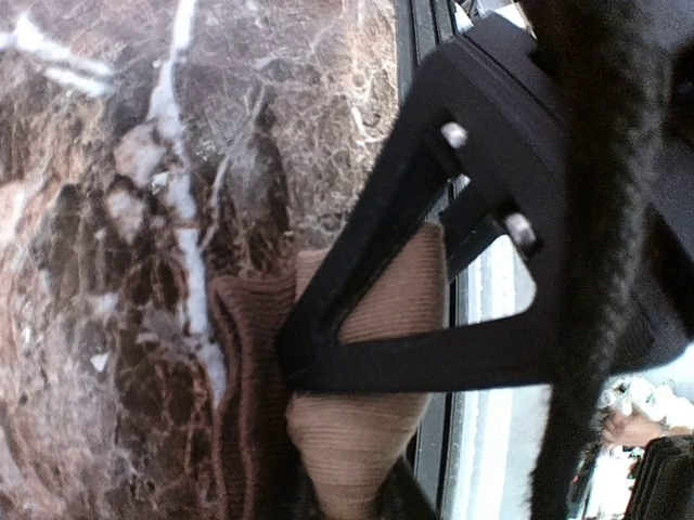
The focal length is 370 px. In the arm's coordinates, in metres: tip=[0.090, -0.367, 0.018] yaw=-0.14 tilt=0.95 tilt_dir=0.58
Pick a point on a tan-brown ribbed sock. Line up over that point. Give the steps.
Tan-brown ribbed sock: at (350, 438)
Spot straight below the gripper: (319, 448)
Gap right in the image ≈ -0.016 m, ignoring height (the point only appears right of the landing spot because of the viewpoint)
Gap up in the image ≈ 0.013 m
Image right, in the arm's axes = (cos(yaw), sin(yaw)) = (cos(-0.14), sin(-0.14)) = (0.990, -0.140)
Image up, in the arm's axes = (-sin(yaw), cos(yaw)) = (0.140, 0.990)
Move = gap right × image right + gap up × image up = -0.016 × (0.990, -0.140) + 0.013 × (0.140, 0.990) = (-0.014, 0.015) m
Goal = tip + move = (0.090, -0.367) + (-0.014, 0.015) = (0.076, -0.352) m
Distance to move = √((-0.014)² + 0.015²) = 0.021 m
Lined up to begin with (within 0.02 m)? 0.021 ≥ 0.02, so no
